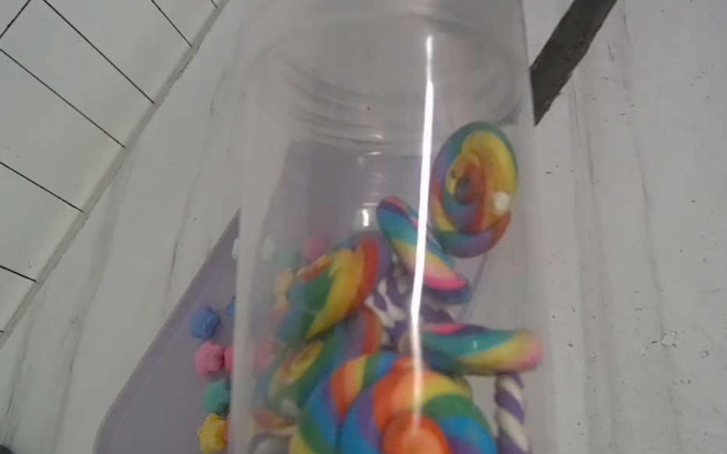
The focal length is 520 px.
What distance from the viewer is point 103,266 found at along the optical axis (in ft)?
1.537

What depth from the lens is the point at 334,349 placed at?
2.65 inches

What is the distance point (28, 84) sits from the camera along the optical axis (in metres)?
0.481

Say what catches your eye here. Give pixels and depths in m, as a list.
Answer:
- candies (391,453): 0.062 m

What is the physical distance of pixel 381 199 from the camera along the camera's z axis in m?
0.071

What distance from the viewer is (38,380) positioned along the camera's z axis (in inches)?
17.41

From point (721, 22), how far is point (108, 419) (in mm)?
516

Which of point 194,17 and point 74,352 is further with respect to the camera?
point 194,17

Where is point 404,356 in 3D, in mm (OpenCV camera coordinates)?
(5, 15, 66)

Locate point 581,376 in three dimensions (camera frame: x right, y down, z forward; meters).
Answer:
(0.127, 0.080, 0.298)

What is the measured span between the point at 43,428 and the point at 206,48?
0.356 m

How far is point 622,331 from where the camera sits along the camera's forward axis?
300mm

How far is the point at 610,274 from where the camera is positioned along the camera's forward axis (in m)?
0.315

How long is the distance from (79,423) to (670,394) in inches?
15.91

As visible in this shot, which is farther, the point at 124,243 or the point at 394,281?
the point at 124,243

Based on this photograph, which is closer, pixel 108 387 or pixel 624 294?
pixel 624 294

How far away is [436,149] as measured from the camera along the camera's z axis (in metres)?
0.072

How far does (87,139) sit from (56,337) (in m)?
0.188
